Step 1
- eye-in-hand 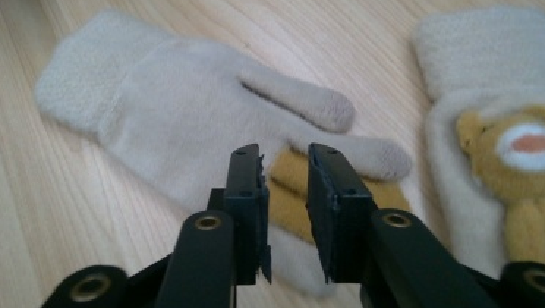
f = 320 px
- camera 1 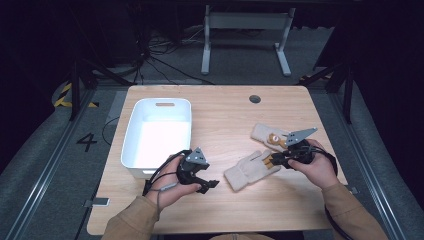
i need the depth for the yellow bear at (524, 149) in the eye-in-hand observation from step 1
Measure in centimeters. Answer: About 13.6 centimetres.
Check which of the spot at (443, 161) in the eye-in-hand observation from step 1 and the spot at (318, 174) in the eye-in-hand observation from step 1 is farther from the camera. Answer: The spot at (443, 161) in the eye-in-hand observation from step 1.
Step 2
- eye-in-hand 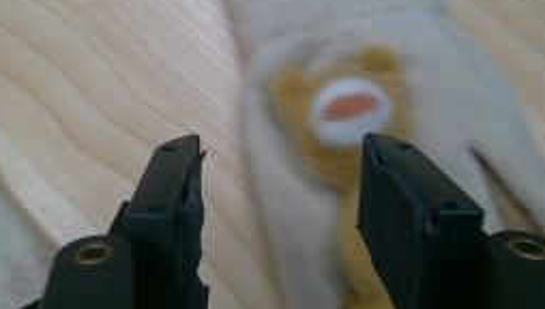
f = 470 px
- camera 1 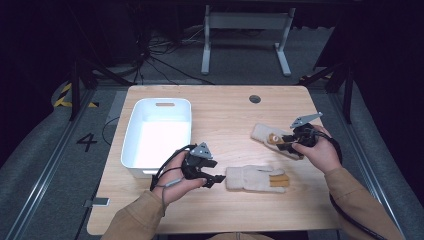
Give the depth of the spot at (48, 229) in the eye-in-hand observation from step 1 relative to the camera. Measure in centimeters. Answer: About 15.3 centimetres.
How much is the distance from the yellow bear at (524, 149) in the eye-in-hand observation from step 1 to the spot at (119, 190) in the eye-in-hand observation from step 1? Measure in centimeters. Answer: About 18.5 centimetres.
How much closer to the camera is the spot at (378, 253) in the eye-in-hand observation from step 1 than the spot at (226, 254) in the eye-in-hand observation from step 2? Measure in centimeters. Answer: 8.9 centimetres.
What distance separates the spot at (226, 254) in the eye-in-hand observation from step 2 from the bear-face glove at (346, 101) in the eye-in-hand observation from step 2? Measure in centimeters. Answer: About 6.3 centimetres.
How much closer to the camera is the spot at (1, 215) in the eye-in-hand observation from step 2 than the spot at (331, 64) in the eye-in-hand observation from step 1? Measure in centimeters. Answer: 3.4 centimetres.
